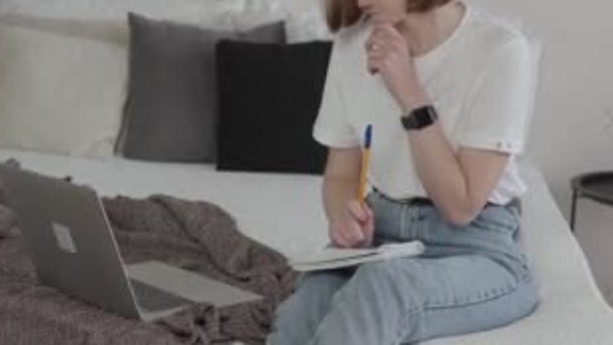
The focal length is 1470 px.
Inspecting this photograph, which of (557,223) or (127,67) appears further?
(127,67)

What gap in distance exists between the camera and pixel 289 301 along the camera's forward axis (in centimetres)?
239

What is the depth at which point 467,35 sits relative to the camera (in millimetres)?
2431

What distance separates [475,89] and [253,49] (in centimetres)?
134

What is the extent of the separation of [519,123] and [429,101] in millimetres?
148

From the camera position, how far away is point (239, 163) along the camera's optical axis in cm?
363

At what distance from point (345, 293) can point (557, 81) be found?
6.30 feet

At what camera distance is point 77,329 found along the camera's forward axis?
2314 millimetres

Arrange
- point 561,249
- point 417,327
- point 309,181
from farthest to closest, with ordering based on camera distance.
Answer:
point 309,181, point 561,249, point 417,327

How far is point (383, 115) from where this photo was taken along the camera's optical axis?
8.12 feet

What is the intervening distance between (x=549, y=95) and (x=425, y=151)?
1.78m

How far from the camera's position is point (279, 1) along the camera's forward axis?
398 centimetres

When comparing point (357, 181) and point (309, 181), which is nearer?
point (357, 181)

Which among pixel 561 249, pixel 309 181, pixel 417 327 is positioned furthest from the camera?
pixel 309 181

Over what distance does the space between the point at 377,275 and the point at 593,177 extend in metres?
1.80

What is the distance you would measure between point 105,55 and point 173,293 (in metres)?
1.37

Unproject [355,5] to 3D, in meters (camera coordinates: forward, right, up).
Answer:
(2.49, 0.08, 0.28)

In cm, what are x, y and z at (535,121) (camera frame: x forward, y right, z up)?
(402, 62, 14)

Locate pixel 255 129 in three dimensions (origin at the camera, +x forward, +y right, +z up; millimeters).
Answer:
(3614, -125, 106)

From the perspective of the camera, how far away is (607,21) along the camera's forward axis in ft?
13.0

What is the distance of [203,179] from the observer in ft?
11.6

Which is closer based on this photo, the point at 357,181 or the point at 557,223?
the point at 357,181

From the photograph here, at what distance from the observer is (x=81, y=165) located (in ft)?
12.0
